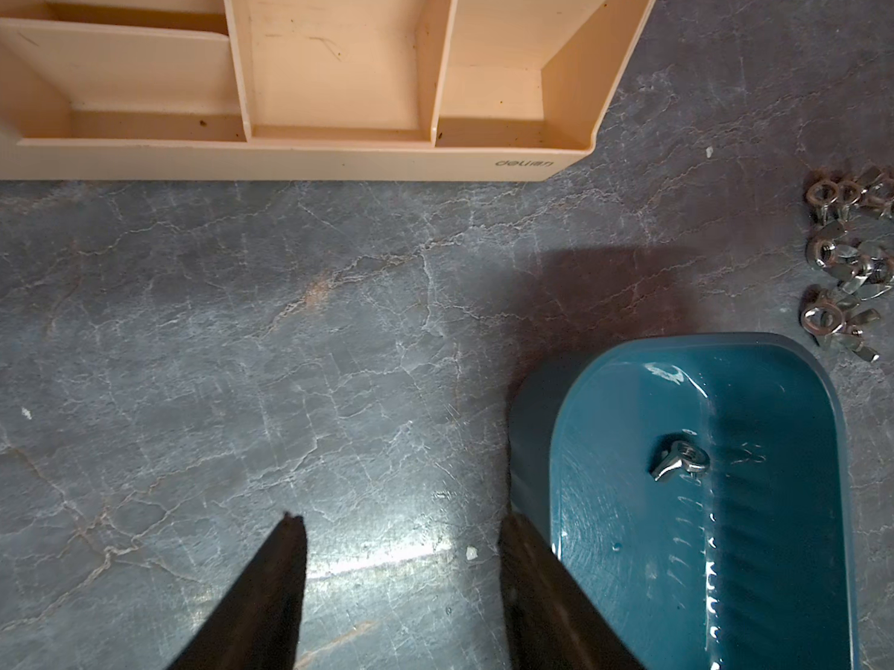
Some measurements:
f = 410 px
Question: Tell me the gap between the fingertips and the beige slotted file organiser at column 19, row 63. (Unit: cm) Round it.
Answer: about 20 centimeters

